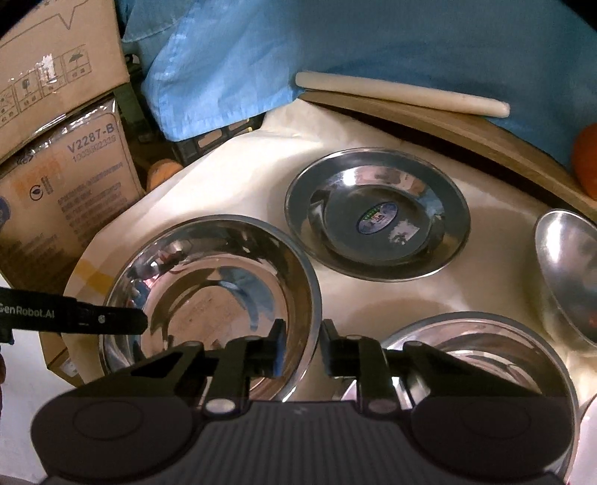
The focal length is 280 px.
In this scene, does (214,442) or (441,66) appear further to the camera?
(441,66)

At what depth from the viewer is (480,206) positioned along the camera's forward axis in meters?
0.22

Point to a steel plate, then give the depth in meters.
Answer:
[377,213], 0.242 meters

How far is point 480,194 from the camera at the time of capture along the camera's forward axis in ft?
0.76

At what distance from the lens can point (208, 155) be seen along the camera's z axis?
0.861 feet

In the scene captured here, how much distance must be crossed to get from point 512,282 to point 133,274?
0.30 meters

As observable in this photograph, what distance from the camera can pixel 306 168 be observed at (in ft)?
0.84

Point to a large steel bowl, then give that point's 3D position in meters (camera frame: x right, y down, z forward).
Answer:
[209, 284], at (-0.068, 0.018, 0.193)

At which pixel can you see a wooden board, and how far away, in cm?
[448,138], 21.5 cm

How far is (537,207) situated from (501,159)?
7.4 centimetres

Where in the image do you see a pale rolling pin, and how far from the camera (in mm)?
(399, 91), 231 mm

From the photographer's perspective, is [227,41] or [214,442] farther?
[227,41]

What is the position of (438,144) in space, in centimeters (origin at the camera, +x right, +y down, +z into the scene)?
(14.8, -12.4, 25.7)

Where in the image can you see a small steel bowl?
(571, 272)

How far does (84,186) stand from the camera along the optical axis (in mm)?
215

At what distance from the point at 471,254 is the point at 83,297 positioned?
33.7cm

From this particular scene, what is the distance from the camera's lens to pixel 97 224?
9.69 inches

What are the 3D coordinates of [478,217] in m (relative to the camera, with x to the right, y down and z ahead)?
(0.164, -0.039, 0.218)

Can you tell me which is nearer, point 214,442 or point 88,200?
point 214,442

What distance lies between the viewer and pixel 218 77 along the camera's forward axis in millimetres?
241

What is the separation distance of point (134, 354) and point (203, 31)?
0.871ft

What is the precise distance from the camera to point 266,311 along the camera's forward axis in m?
0.18
